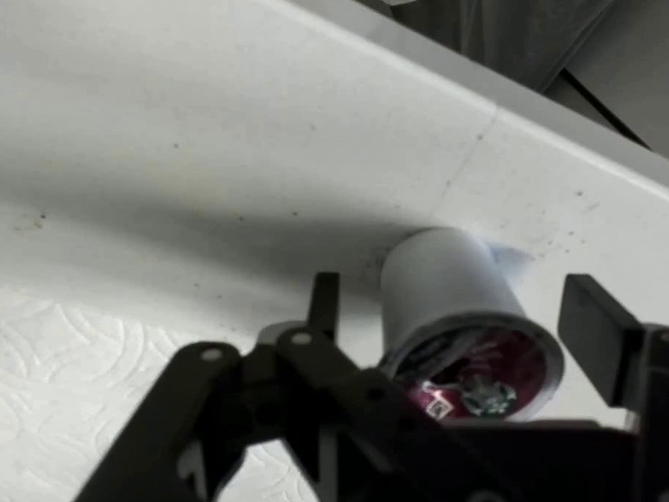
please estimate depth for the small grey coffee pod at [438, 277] 14.0 centimeters.
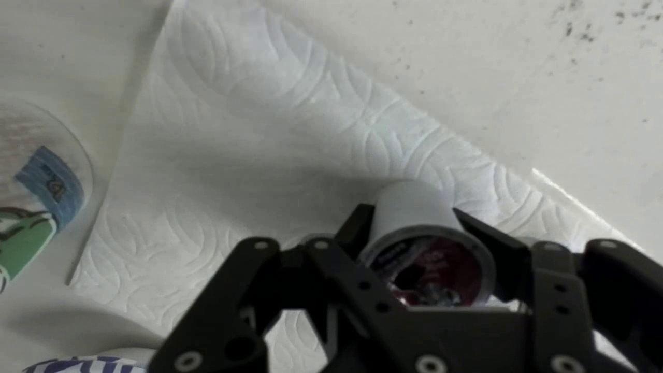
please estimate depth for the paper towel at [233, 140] 15.8 centimeters.
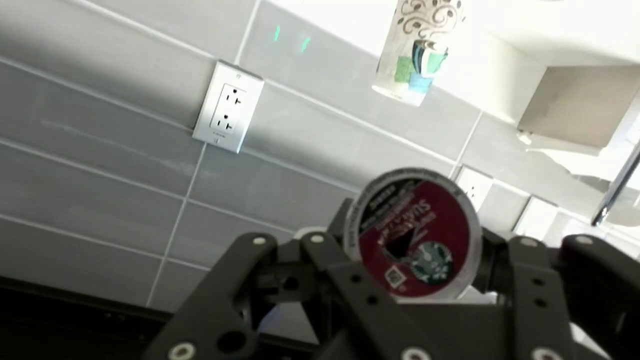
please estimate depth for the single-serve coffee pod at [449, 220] 14.0 centimeters.
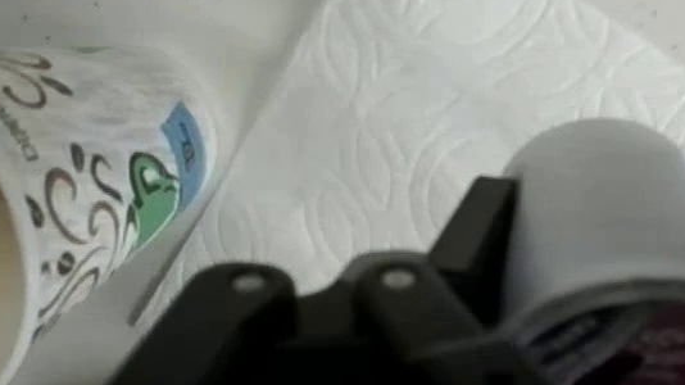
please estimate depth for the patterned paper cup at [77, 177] 22.7 centimeters.
